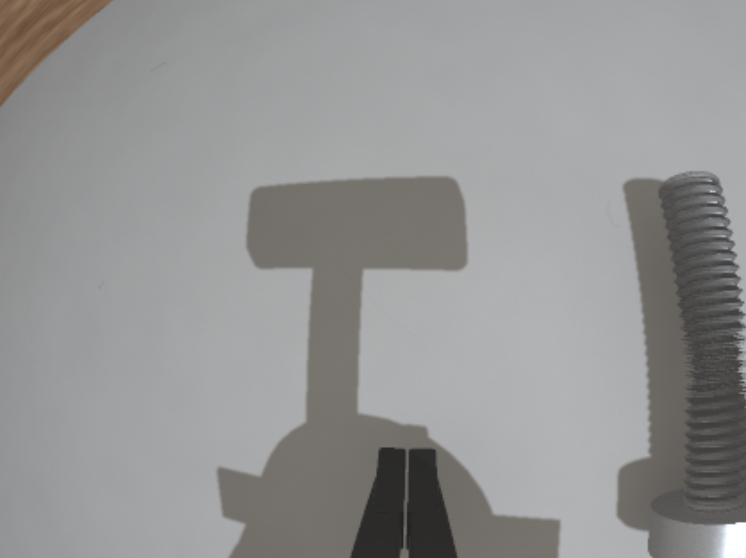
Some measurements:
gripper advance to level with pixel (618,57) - 7.4 cm
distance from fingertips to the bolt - 8.5 cm
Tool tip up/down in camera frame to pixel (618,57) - Up
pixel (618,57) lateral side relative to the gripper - Right
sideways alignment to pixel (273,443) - Left 4.6 cm
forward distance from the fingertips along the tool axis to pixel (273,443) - 2.0 cm
